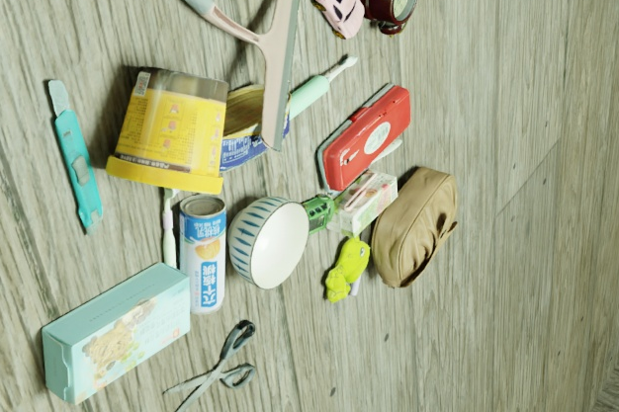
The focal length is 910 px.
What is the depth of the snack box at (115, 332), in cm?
98.2
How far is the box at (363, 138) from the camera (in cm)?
132.9
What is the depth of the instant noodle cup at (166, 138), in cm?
92.6
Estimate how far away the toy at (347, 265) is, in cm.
139.1
